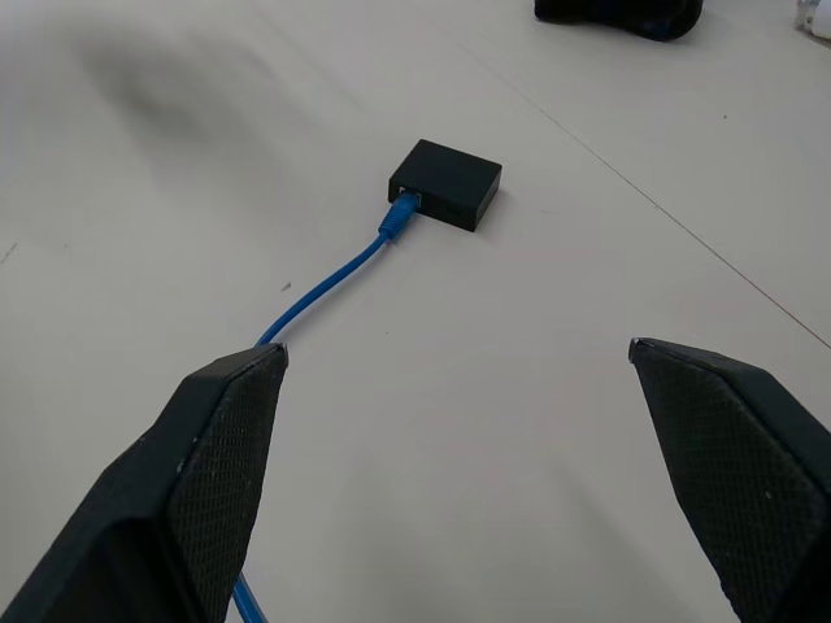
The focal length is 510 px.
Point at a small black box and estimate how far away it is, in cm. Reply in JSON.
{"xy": [457, 182], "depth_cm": 28.9}
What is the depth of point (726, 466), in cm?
7.3
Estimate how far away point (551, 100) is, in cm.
37.3
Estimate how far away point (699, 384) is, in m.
0.080
